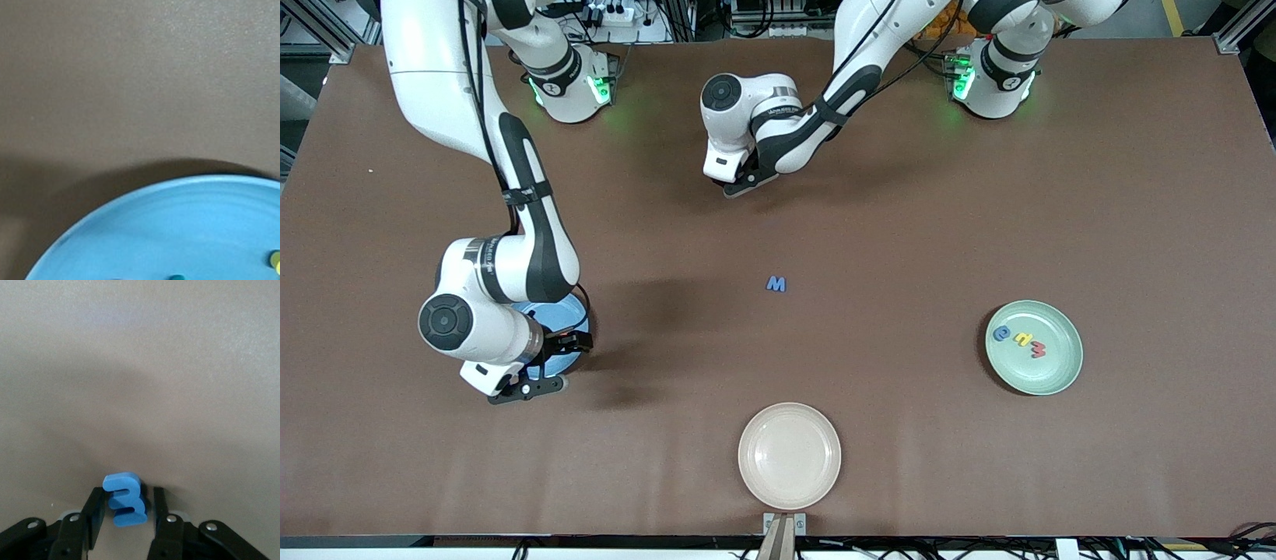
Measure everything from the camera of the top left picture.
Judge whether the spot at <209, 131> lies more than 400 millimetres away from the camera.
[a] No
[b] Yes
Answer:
a
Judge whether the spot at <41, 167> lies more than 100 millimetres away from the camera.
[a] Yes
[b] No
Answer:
a
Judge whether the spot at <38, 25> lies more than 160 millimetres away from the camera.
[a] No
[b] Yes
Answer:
b
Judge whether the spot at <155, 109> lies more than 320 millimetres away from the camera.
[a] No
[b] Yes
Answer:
a
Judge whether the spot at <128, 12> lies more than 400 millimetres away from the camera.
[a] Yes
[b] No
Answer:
b
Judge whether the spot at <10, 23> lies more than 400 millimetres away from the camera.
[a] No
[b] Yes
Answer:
a
